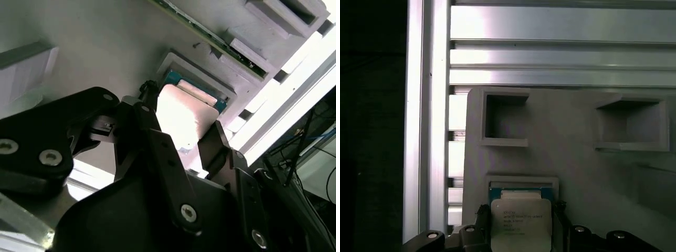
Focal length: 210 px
Which is nearest the camera out of pixel <79, 188> and pixel <116, 50>?
Answer: Pixel <116, 50>
Which is nearest the camera out of the cpu at <185, 117> and pixel <255, 243>?
Answer: Pixel <255, 243>
Which is nearest the camera out of pixel <303, 139> and pixel <34, 75>?
Answer: Pixel <34, 75>
Which is nearest the camera out of pixel <260, 12> and pixel <131, 226>?
Answer: Pixel <131, 226>
what is distance between the cpu at <185, 117> and pixel <116, 50>
I need it in centimeters.
Answer: Approx. 6.7cm
How distant is pixel <255, 243> from pixel <303, 139>? I need it in centimeters.
Answer: Approx. 108.3cm
what's the real distance pixel <131, 226> to pixel <260, 12>
I need it in centimeters.
Answer: Approx. 13.8cm
How far do you reckon pixel <34, 75> is from pixel <79, 188>? I need it in centimeters.
Answer: Approx. 14.1cm
